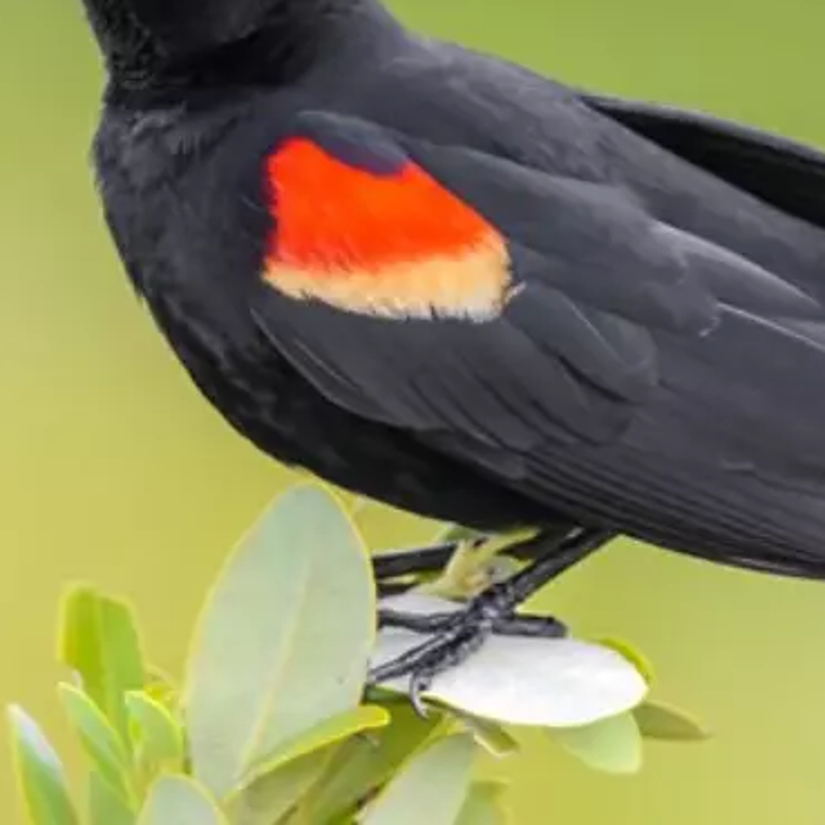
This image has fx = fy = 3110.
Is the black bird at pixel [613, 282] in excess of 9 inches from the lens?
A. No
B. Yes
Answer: B. Yes
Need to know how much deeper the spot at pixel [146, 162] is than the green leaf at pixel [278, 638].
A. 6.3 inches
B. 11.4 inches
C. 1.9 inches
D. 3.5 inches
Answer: D. 3.5 inches
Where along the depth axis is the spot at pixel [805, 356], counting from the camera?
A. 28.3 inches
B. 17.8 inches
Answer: B. 17.8 inches
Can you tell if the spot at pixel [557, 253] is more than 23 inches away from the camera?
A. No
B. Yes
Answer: A. No
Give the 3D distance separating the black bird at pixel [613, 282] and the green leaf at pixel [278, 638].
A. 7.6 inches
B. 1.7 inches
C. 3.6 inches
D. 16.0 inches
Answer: C. 3.6 inches
